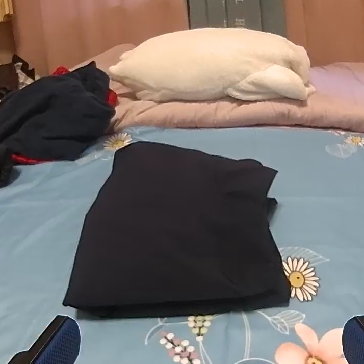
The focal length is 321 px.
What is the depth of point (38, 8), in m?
1.09
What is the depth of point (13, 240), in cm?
45.6
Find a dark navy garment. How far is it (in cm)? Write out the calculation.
Pixel: (182, 235)
Endpoints: (82, 230), (269, 227)
Apparent size = sqrt((269 - 82)^2 + (230 - 227)^2) = 187 px
Physical size: about 24.5 cm
Distance = focal length * physical size / apparent size = 321 * 24.5 / 187 = 42.1 cm
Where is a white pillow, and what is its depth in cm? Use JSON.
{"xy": [215, 66], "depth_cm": 68.8}
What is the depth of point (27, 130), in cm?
66.7
